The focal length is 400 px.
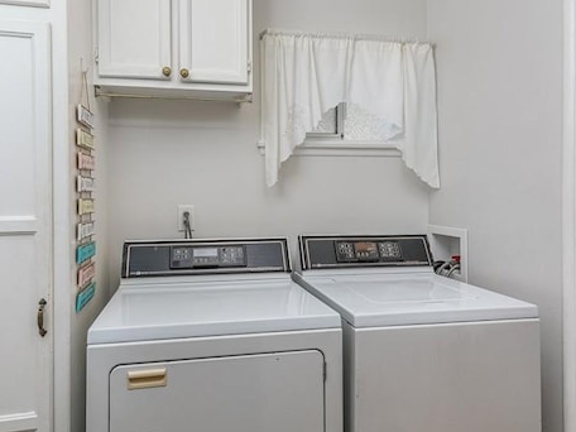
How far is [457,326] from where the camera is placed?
4.32ft

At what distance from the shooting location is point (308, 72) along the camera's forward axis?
2029 millimetres

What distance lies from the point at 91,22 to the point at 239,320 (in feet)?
4.31

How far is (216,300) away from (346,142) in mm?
1164

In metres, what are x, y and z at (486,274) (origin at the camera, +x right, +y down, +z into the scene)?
(0.89, 0.26, 1.89)

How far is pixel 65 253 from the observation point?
120cm

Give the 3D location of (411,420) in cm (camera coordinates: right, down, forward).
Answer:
(37, 63, 127)

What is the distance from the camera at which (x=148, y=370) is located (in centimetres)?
112

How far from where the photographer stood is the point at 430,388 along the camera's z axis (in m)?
1.29

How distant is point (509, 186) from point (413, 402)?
100 cm

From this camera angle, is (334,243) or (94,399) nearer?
(94,399)

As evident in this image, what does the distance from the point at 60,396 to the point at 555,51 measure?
2.07m

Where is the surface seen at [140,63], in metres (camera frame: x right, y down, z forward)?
(-0.61, -0.63, 1.59)

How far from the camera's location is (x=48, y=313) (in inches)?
46.5

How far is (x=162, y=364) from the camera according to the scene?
1.13 metres

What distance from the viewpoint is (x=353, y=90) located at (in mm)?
2115

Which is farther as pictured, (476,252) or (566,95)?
(476,252)

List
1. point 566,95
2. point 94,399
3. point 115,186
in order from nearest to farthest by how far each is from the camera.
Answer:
point 94,399
point 566,95
point 115,186

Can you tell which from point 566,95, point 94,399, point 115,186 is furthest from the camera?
point 115,186

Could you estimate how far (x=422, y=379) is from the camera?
1281mm

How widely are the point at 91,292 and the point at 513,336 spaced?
1.49m

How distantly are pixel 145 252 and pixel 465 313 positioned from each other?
4.24 feet

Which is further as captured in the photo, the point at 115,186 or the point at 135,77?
the point at 115,186
